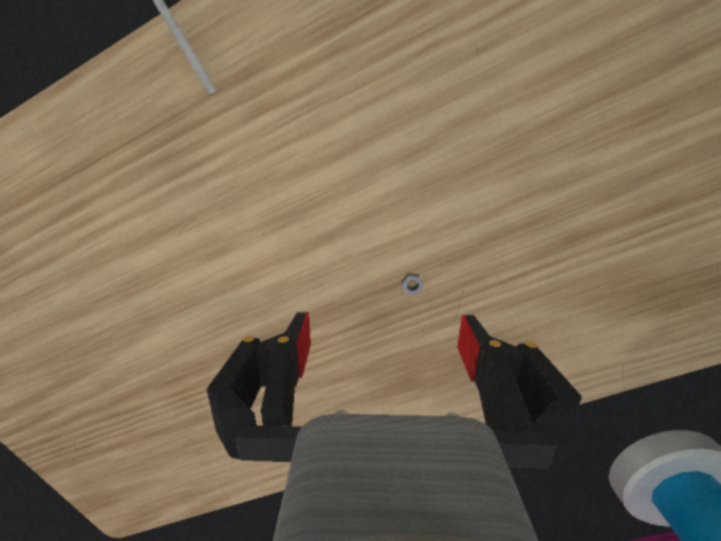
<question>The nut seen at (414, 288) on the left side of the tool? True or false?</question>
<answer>False</answer>
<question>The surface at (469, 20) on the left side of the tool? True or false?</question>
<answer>False</answer>
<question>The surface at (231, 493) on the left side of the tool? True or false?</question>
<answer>True</answer>
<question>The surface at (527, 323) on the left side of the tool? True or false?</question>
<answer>False</answer>
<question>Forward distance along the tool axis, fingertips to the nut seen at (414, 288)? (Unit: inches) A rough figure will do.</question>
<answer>2 inches</answer>
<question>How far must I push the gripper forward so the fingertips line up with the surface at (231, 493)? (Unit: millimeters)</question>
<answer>59 millimeters</answer>
